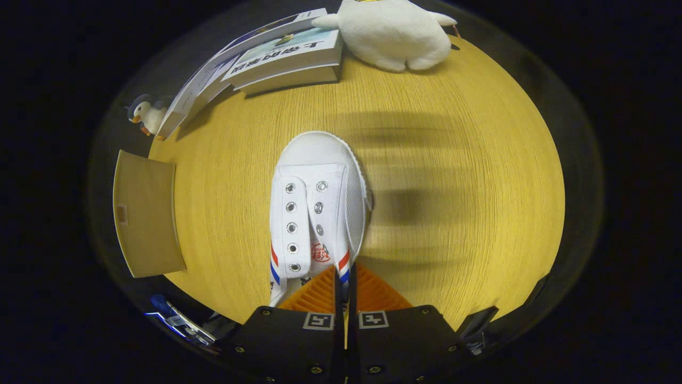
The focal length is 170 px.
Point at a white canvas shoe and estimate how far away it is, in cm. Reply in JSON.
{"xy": [321, 196], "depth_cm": 13.2}
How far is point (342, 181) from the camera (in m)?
0.132
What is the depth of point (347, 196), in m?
0.132
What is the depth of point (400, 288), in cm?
16.3
